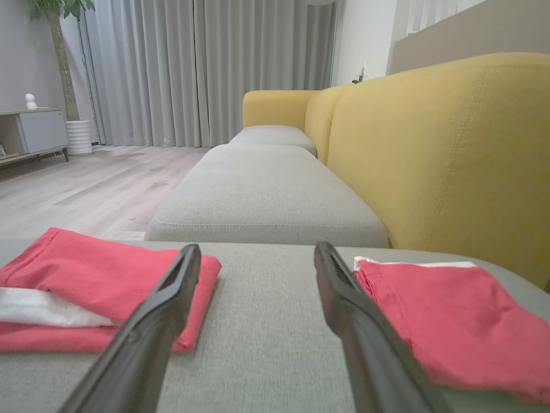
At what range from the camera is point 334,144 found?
1.451m

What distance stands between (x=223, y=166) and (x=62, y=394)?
842 millimetres

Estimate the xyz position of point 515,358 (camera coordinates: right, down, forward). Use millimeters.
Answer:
(180, 113, 207)

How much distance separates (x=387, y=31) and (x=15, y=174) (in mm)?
2932

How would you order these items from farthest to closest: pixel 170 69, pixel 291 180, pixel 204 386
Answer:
pixel 170 69, pixel 291 180, pixel 204 386

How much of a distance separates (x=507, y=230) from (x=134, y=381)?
0.662 metres

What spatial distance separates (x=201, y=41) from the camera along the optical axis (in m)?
3.302

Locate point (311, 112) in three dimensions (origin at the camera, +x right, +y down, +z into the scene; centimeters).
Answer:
(28.2, -72.6, 228.5)

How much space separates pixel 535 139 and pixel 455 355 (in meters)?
0.461

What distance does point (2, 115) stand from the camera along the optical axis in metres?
2.057

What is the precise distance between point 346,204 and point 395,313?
1.556ft

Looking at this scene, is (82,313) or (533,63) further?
(533,63)

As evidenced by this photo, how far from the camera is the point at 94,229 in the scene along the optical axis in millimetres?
1275

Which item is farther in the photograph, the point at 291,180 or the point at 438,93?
the point at 291,180

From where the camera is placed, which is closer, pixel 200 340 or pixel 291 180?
pixel 200 340

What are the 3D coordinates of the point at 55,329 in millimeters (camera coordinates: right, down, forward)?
(-188, 105, 217)

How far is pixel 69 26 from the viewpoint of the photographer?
3.092 m

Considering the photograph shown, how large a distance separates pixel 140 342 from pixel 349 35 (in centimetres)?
300.5

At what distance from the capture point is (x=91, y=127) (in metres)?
3.497

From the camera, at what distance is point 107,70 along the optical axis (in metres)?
3.365

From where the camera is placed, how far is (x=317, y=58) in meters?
3.394

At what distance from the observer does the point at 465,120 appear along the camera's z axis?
0.509 m

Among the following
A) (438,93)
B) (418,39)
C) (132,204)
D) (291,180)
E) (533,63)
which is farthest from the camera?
(132,204)
